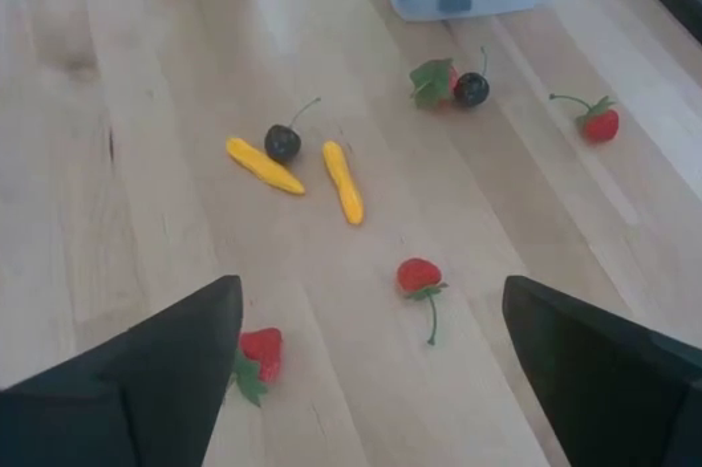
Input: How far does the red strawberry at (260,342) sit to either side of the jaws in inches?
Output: left: 2.2
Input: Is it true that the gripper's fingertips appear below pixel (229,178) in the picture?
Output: yes
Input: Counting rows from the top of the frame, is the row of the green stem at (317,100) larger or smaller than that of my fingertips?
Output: smaller
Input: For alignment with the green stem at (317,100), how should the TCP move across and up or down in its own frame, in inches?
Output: left: 1.2; up: 1.2
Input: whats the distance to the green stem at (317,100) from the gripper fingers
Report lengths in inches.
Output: 10.1
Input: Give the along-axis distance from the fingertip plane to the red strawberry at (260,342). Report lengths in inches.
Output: 4.2
